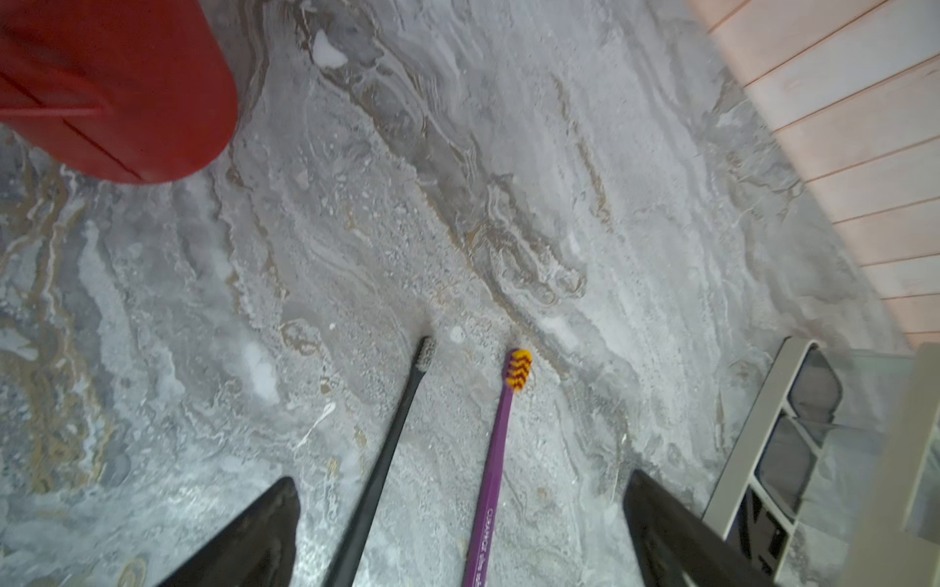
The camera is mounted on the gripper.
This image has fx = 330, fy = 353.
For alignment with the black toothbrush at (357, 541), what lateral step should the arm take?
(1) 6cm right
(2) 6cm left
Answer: 2
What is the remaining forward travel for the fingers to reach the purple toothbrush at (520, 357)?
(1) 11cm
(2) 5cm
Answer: 1
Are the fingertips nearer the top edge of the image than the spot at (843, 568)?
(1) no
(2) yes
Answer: 2
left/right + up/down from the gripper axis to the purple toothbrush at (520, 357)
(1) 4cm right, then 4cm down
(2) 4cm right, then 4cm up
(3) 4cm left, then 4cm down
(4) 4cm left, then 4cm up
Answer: 1
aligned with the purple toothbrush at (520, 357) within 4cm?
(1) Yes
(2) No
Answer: 2
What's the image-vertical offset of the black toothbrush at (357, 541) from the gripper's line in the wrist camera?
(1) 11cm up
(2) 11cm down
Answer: 2
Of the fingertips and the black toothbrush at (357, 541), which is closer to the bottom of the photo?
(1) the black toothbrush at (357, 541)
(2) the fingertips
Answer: 1
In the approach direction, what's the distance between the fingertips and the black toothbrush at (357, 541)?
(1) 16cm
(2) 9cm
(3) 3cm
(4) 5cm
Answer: 4
